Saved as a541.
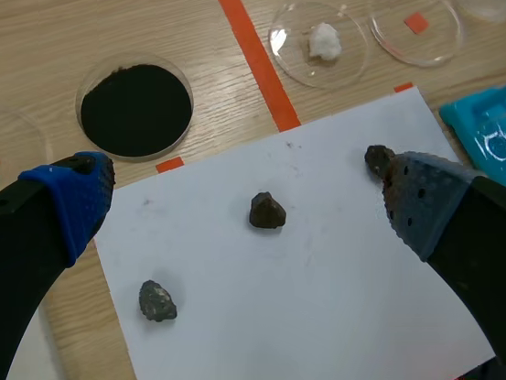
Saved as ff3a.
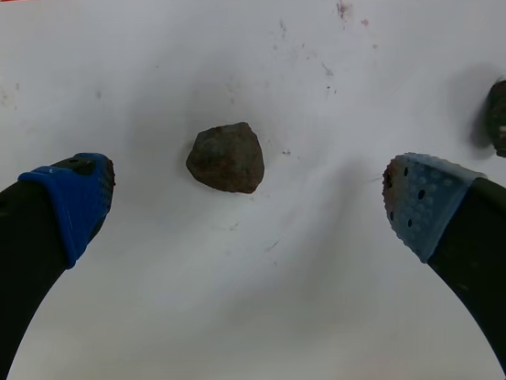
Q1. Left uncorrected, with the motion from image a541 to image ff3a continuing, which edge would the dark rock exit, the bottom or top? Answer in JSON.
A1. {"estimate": "top"}

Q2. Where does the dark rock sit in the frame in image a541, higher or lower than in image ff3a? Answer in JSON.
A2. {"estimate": "lower"}

